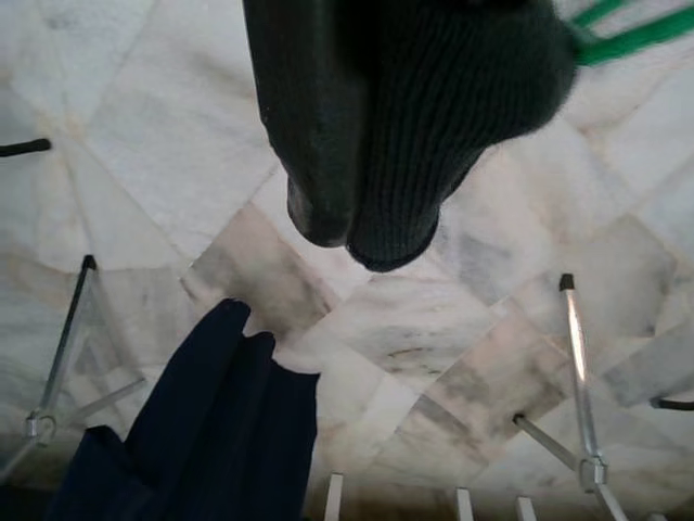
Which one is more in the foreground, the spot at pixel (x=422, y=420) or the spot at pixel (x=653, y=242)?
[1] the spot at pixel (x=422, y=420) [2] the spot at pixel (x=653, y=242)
[2]
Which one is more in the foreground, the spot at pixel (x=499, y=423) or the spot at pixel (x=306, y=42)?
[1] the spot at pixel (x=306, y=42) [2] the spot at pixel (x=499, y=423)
[1]
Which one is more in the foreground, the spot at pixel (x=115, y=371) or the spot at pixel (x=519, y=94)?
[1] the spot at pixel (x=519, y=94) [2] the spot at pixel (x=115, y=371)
[1]
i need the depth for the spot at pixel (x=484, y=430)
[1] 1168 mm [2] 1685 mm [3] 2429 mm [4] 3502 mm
[1]
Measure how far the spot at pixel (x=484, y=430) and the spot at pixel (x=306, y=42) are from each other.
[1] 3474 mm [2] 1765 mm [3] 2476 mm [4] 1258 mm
[4]
